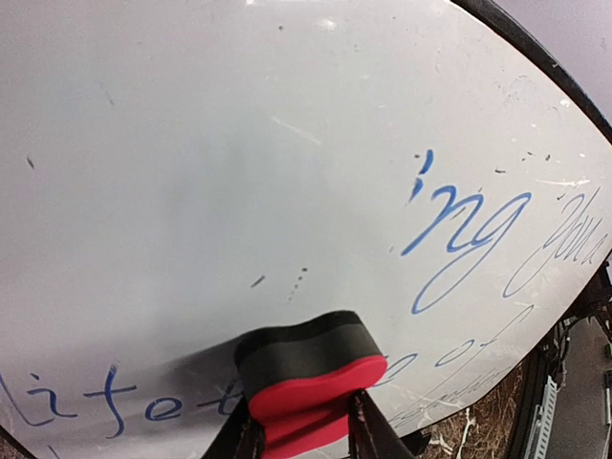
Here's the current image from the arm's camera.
Of pixel x=206, y=425 and pixel x=184, y=273, nearest the camera position is pixel x=184, y=273.
Pixel x=114, y=387 sits 3 in from the camera.
The camera's distance to pixel x=534, y=177 comes out to 3 in.
The real-world distance between pixel x=302, y=188 and pixel x=534, y=177 is approximately 3 in.
Between pixel x=114, y=387 and pixel x=184, y=273, the distance is 2 in.
Straight-line distance, pixel x=325, y=201 to pixel x=206, y=425: 4 in.
